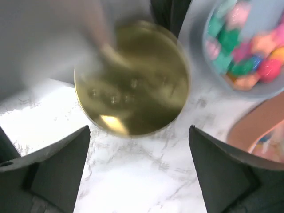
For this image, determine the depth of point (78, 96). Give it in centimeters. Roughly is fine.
Around 12 cm.
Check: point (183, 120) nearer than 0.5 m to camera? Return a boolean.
True
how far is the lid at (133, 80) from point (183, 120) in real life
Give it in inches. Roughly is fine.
It's about 4 in.
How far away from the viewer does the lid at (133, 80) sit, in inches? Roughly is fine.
5 in.
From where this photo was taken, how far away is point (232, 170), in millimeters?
The camera is 79 mm from point (232, 170).
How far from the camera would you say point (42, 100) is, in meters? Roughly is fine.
0.19 m.
